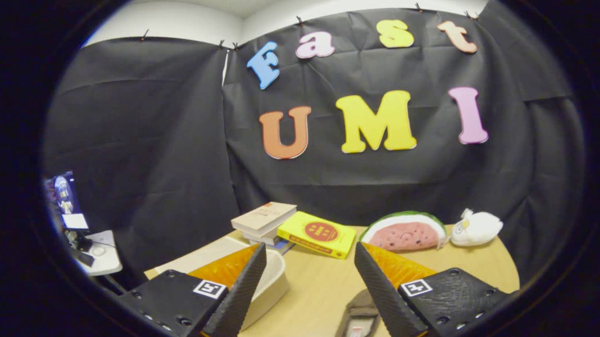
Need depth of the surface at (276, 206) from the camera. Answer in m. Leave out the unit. 0.848
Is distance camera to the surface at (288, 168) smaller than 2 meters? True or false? true
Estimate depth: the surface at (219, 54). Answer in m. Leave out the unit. 1.078
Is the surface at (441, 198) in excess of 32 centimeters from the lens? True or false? true
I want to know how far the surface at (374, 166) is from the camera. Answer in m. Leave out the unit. 0.812
